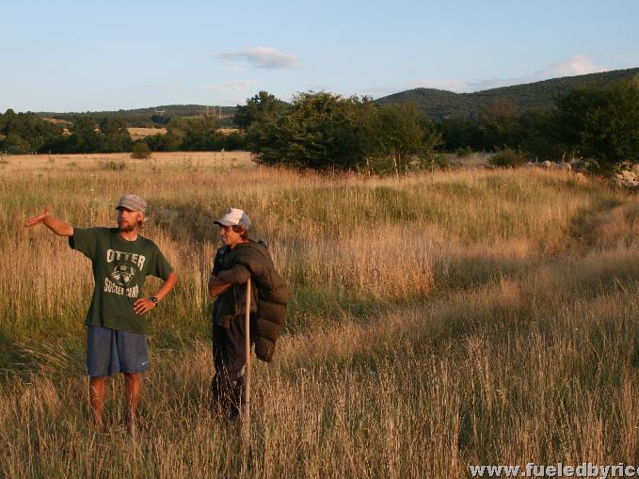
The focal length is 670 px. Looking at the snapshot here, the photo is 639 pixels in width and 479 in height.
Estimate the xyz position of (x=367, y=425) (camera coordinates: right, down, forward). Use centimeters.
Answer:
(33, 128, 461)

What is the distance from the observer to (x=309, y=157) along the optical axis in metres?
25.5

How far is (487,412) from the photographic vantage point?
4.84m

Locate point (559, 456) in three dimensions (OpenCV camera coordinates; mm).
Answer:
(1428, 1293, 3980)

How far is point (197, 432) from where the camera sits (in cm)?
426

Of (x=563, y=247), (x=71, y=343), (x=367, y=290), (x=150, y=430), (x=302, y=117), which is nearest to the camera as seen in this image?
(x=150, y=430)

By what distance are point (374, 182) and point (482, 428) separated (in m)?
15.9

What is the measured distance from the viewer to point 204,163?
34.7 meters

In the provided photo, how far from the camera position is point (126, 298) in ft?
17.3

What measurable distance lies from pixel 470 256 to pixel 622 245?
10.7 feet

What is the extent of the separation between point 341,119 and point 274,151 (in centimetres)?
292

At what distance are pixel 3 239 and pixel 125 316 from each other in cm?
755

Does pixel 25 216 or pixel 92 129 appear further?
pixel 92 129

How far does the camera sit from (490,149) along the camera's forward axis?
54.1m

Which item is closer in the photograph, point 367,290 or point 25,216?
point 367,290

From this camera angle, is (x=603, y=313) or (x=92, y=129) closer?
(x=603, y=313)

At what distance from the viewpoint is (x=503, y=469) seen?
3.90 metres

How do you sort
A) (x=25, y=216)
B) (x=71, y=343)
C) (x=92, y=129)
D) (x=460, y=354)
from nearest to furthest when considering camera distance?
(x=460, y=354)
(x=71, y=343)
(x=25, y=216)
(x=92, y=129)

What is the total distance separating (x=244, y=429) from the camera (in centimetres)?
439

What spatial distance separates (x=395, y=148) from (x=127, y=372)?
21.5 meters

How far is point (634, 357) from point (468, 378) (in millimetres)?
1852

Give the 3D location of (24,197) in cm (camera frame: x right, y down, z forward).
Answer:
(-647, -93, 1484)

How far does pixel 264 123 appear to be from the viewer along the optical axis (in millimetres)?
28178
